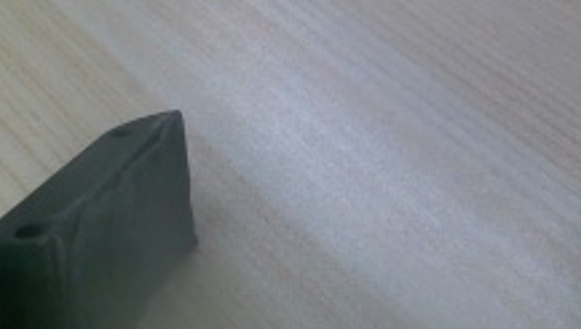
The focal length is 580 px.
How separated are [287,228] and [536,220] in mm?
44

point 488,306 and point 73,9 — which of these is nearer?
point 488,306

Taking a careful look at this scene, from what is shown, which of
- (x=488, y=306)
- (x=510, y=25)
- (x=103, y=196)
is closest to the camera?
(x=103, y=196)

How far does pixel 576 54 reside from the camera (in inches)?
4.37

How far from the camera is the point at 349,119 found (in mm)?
113

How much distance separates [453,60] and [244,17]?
4.5cm

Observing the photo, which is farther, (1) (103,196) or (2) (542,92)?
(2) (542,92)

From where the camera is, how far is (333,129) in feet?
0.37

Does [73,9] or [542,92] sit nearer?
[542,92]

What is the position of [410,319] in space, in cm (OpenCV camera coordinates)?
(2.0, 2.5, 9.7)

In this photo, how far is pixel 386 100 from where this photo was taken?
113 millimetres

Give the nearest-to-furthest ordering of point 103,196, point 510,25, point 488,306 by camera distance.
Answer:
1. point 103,196
2. point 488,306
3. point 510,25

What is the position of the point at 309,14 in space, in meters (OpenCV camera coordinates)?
(0.004, -0.032, 0.124)

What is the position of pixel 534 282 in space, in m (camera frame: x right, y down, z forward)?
(0.041, 0.020, 0.096)

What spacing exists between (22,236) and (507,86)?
3.41 inches

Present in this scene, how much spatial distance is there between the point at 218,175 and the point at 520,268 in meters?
0.06

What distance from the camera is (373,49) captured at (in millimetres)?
118

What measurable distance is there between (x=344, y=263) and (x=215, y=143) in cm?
3.4

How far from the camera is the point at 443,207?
103 mm

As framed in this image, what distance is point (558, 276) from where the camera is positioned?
0.10 metres

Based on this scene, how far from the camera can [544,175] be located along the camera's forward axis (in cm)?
10.2

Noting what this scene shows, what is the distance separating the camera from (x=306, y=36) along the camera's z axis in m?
0.12
